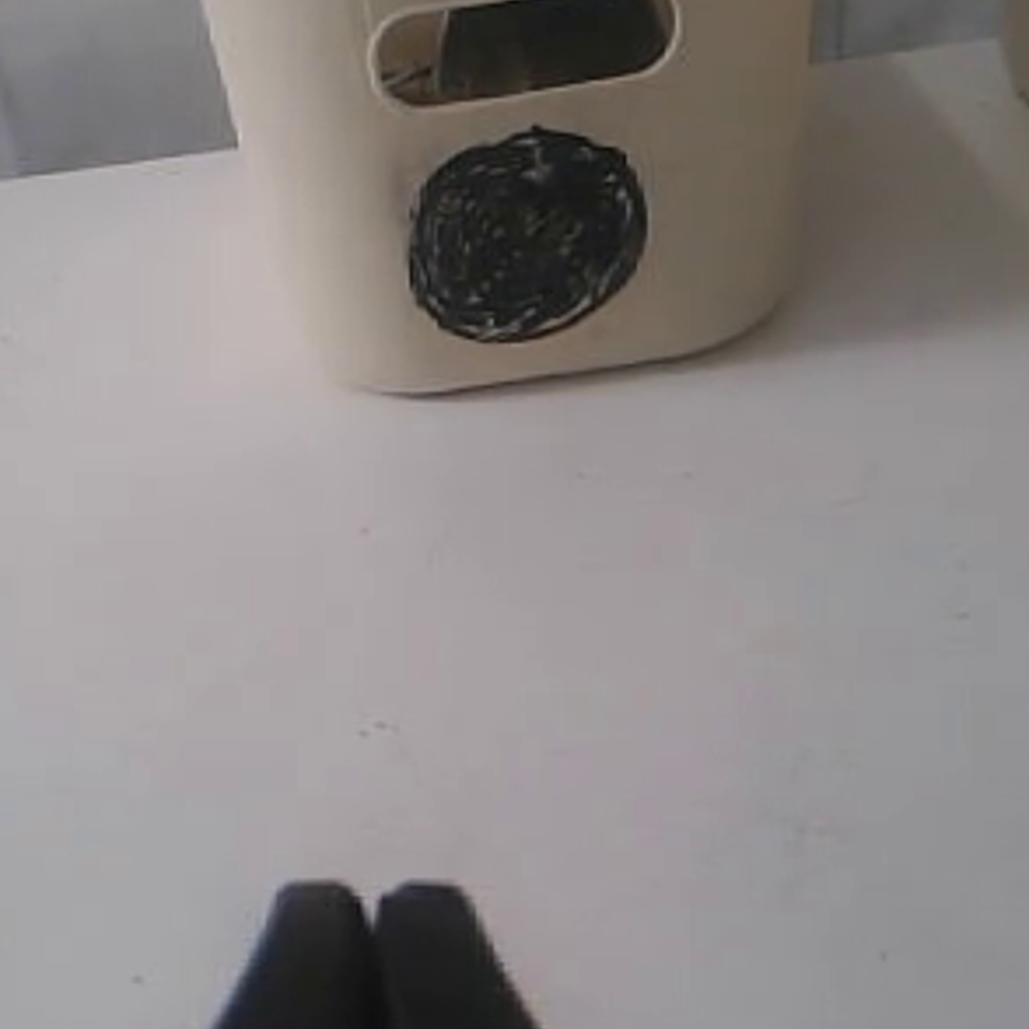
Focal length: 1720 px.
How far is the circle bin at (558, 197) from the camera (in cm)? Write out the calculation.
Physical size ≈ 15.8 cm
Edge pixels: (229, 89), (806, 89)
Size in the image = 806 − 229 = 577 px
Distance = focal length × physical size ÷ size in the image = 1720 × 15.8 ÷ 577 = 47.1 cm
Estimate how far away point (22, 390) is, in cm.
56.3
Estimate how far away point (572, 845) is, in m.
0.35
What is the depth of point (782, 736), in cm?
37.3
